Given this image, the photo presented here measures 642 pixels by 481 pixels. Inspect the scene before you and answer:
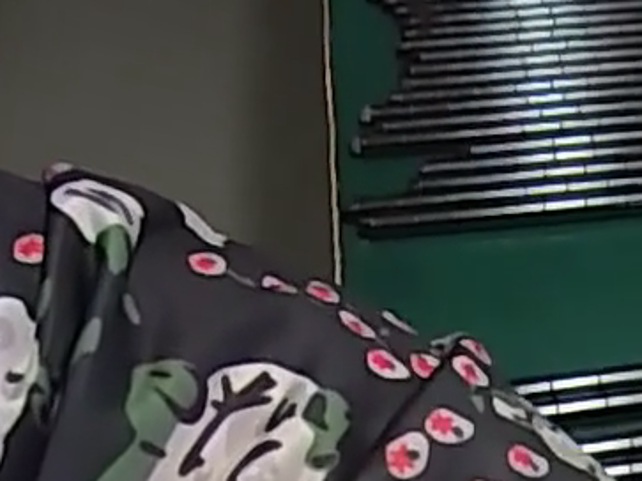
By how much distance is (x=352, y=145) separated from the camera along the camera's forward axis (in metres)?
0.410

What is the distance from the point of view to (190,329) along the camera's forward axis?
190 mm

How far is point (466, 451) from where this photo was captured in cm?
18.3

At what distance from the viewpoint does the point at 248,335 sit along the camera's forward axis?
0.190m

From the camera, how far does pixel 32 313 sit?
181mm

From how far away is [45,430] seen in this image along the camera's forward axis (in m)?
0.172

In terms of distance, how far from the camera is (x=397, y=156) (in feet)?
1.327
